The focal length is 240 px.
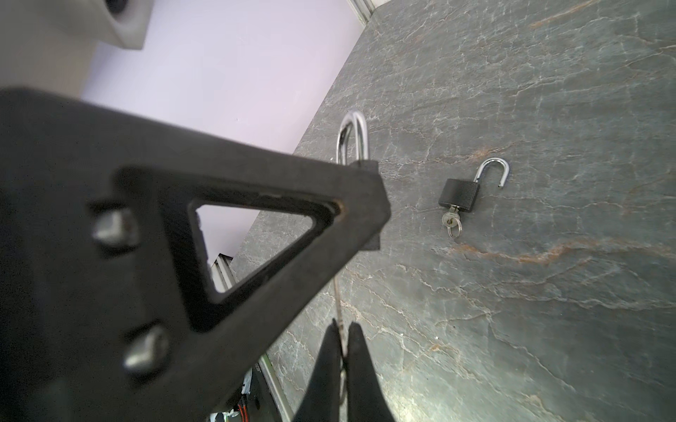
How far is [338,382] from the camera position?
0.217 feet

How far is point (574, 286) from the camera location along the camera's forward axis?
169 mm

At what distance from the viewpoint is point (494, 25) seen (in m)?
0.32

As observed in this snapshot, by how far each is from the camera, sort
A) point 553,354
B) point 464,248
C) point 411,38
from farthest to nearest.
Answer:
point 411,38, point 464,248, point 553,354

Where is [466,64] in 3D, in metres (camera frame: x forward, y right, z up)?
(0.323, 0.170, 0.177)

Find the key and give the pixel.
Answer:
(337,299)

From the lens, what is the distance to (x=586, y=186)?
7.37 inches

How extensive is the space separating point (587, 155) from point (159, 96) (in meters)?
0.63

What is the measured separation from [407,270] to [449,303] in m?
0.05

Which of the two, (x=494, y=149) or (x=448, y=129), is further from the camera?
(x=448, y=129)

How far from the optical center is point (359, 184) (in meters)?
0.07

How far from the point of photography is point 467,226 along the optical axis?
23.4 cm

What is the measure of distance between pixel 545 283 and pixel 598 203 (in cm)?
6.9

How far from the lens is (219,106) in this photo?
51.5cm

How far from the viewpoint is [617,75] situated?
0.20 metres

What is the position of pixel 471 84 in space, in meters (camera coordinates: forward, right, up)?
(0.304, 0.166, 0.142)

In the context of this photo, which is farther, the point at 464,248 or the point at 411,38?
the point at 411,38

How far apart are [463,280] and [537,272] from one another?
5.5 cm
